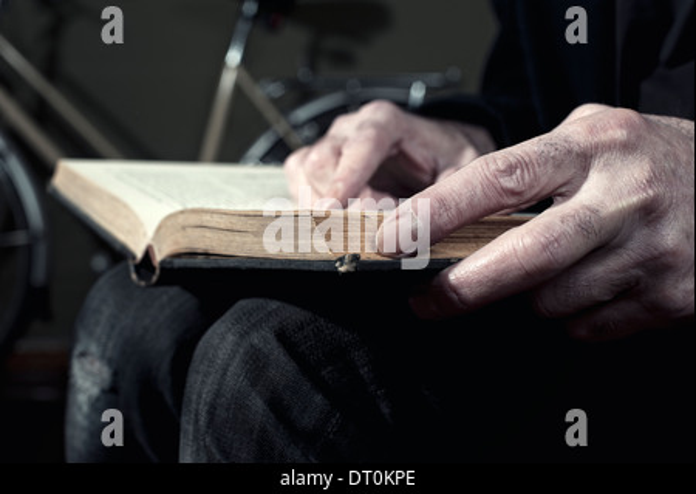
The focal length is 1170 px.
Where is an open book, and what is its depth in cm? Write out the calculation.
Position in the image: (228, 216)
Edges: (51, 188), (515, 225)
Span in pixels = √((515 - 51)² + (225 - 188)²) = 465 px
True span ≈ 22.0 cm
Distance = focal length · true span / span in pixels = 1170 · 22.0 / 465 = 55.4 cm
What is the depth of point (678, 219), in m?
0.554
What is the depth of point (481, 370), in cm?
58.7
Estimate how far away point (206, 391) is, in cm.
56.5
